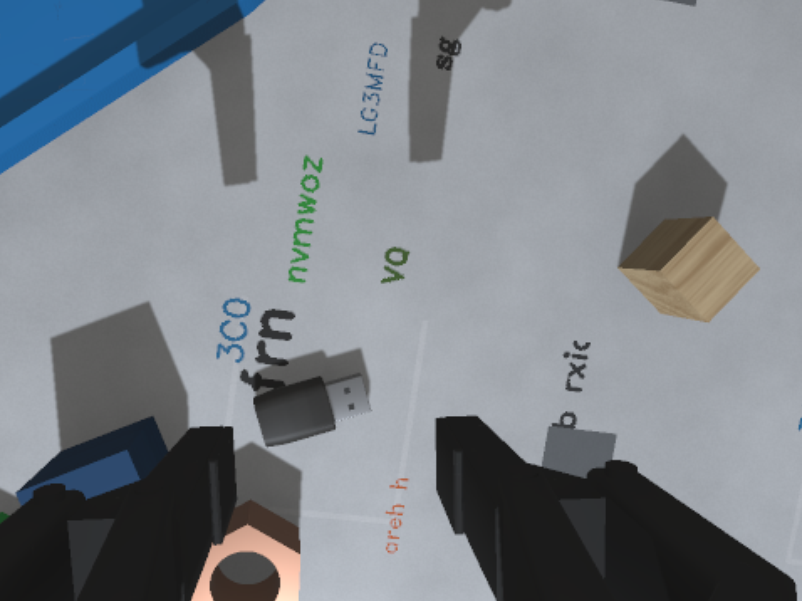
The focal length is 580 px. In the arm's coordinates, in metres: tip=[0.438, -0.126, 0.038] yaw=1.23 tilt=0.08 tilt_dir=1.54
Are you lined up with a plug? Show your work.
Plug: pixel (309, 408)
Going straight down, the gripper lands at: (320, 395)
Error right in the image ≈ -0.004 m
Error up in the image ≈ -0.004 m
Image right, in the arm's axes = (cos(yaw), sin(yaw)) = (cos(1.23), sin(1.23)) = (0.334, 0.942)
Image up, in the arm's axes = (-sin(yaw), cos(yaw)) = (-0.942, 0.334)
Move = error right * image right + error up * image up = -0.004 * (0.334, 0.942) + (-0.004) * (-0.942, 0.334) = (0.002, -0.005) m
Target = tip + move = (0.438, -0.126) + (0.002, -0.005) = (0.440, -0.131) m
Length of the move = sqrt(0.002^2 + (-0.005)^2) = 0.005 m
Lined up (within 0.02 m)? 0.005 < 0.02, so yes
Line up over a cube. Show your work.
Cube: pixel (688, 267)
Going straight down, the gripper lands at: (320, 395)
Error right in the image ≈ 0.108 m
Error up in the image ≈ 0.035 m
Image right, in the arm's axes = (cos(yaw), sin(yaw)) = (cos(1.23), sin(1.23)) = (0.334, 0.942)
Image up, in the arm's axes = (-sin(yaw), cos(yaw)) = (-0.942, 0.334)
Move = error right * image right + error up * image up = 0.108 * (0.334, 0.942) + 0.035 * (-0.942, 0.334) = (0.003, 0.113) m
Target = tip + move = (0.438, -0.126) + (0.003, 0.113) = (0.441, -0.013) m
Length of the move = sqrt(0.003^2 + 0.113^2) = 0.113 m
Lined up to begin with (within 0.02 m)? 0.113 >= 0.02, so no
